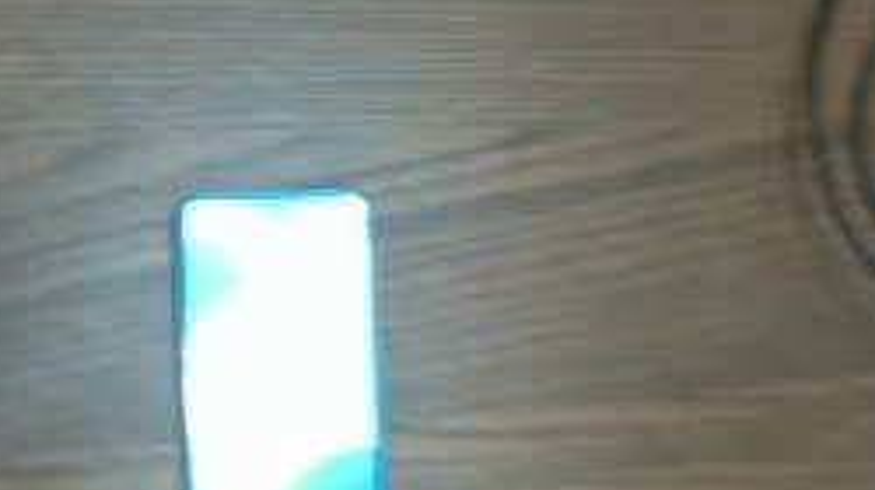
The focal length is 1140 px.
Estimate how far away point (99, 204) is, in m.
0.44
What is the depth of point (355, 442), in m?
0.45
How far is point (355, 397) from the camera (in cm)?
45.0
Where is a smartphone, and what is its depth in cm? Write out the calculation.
Location: (274, 246)
Opposite edges: (183, 407), (379, 395)
Apparent span = sqrt((379 - 183)^2 + (407 - 395)^2) = 196 px
Real span ≈ 7.7 cm
Distance = focal length * real span / apparent span = 1140 * 7.7 / 196 = 44.8 cm
